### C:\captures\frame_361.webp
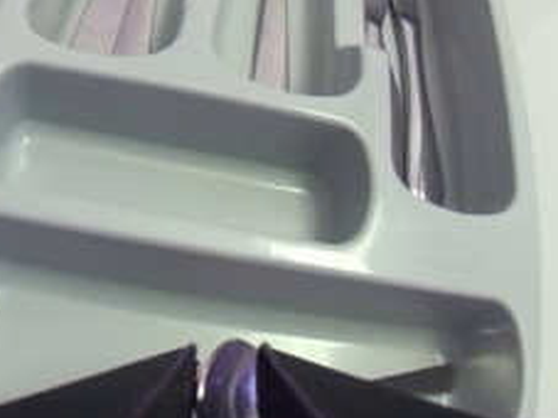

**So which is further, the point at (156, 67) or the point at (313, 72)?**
The point at (313, 72).

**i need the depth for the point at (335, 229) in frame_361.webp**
Around 190 millimeters.

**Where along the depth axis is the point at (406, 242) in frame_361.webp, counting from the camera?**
Around 175 millimeters.

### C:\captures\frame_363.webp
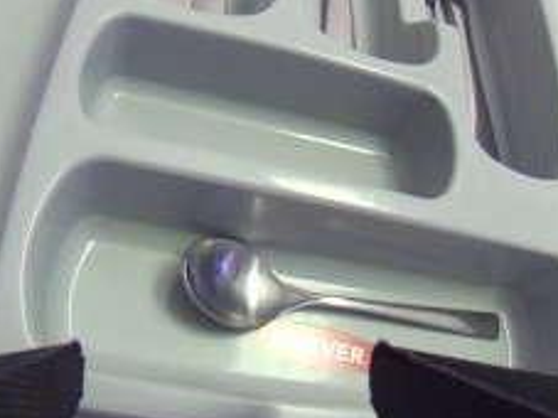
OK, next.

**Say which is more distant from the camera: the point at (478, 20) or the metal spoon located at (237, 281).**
The point at (478, 20).

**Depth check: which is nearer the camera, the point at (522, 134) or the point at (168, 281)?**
The point at (168, 281).

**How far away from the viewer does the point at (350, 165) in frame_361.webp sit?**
Around 186 millimeters.

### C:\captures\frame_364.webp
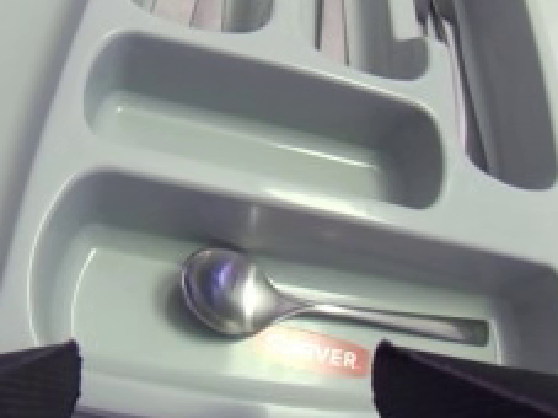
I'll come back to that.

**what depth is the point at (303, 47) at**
Around 193 millimeters.

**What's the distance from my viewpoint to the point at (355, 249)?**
Around 189 millimeters.

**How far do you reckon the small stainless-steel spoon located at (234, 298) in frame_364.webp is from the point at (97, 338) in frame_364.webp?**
Around 47 millimeters.

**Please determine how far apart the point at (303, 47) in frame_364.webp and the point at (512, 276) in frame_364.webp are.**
Around 116 millimeters.

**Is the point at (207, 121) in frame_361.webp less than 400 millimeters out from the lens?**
Yes.

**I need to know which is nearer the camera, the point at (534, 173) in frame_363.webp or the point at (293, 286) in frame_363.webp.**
The point at (293, 286) in frame_363.webp.

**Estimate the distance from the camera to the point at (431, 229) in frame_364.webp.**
Around 183 millimeters.

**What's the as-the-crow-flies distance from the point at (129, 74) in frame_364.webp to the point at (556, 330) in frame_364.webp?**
Around 187 millimeters.

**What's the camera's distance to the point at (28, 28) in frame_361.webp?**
Around 163 millimeters.

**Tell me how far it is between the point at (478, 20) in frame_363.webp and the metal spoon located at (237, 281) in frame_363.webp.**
Around 207 millimeters.

